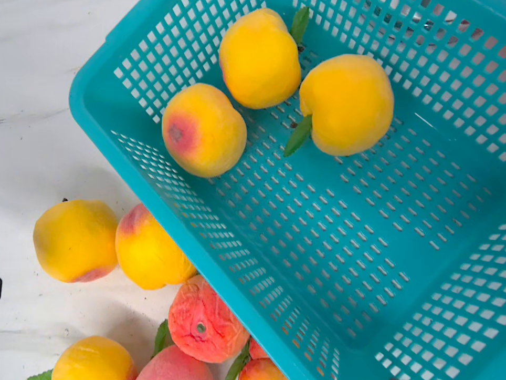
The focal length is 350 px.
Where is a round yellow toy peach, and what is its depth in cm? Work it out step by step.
Pixel: (203, 126)
Opposite edges: (175, 95), (230, 167)
Apparent size = sqrt((230 - 175)**2 + (167 - 95)**2) = 91 px
Physical size ~ 7.8 cm
Depth = focal length * physical size / apparent size = 350 * 7.8 / 91 = 30.0 cm
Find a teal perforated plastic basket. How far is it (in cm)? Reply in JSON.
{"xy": [420, 260], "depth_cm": 30.3}
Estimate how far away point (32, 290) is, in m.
0.387
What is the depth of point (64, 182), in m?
0.411
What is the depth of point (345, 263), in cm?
31.7
